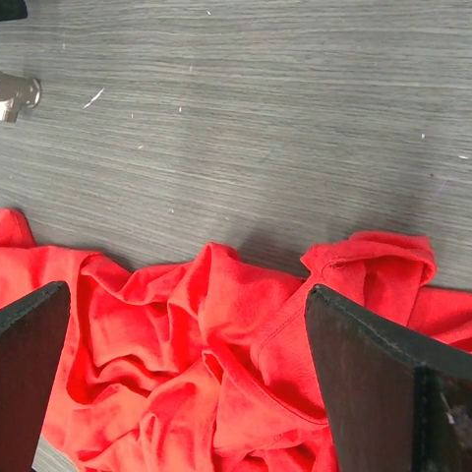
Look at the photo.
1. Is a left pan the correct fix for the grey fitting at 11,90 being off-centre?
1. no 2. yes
2. yes
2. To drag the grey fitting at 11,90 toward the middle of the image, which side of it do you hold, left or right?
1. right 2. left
1. right
